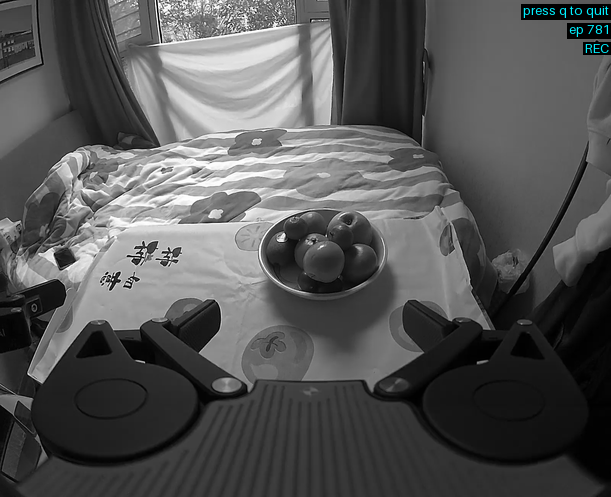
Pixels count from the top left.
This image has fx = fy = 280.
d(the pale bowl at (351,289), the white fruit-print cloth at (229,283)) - 19cm
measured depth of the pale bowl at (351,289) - 37cm
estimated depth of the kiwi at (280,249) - 43cm
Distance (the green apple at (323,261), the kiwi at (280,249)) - 9cm
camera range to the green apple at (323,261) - 37cm
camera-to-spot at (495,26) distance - 62cm
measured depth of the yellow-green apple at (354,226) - 43cm
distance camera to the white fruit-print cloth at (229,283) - 43cm
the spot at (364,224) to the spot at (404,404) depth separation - 38cm
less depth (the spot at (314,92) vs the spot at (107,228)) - the spot at (107,228)
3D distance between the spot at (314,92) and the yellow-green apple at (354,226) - 143cm
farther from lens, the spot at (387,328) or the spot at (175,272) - the spot at (175,272)
